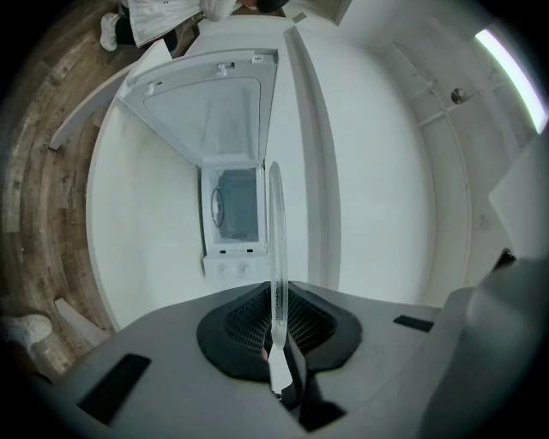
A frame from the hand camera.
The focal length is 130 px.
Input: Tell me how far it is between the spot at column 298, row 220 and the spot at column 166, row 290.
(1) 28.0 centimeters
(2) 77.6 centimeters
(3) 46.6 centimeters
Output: (2) 77.6 centimeters
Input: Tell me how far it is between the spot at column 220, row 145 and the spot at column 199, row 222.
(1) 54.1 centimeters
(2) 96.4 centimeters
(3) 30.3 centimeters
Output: (3) 30.3 centimeters
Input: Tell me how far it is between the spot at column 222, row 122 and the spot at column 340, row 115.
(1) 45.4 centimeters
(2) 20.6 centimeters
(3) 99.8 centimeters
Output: (3) 99.8 centimeters
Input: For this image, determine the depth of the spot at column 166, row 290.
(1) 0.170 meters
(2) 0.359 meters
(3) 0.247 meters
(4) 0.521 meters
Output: (3) 0.247 meters
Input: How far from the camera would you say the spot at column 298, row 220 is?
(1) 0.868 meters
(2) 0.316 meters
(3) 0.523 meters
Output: (1) 0.868 meters
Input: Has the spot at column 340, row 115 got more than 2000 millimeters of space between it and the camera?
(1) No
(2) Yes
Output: (1) No
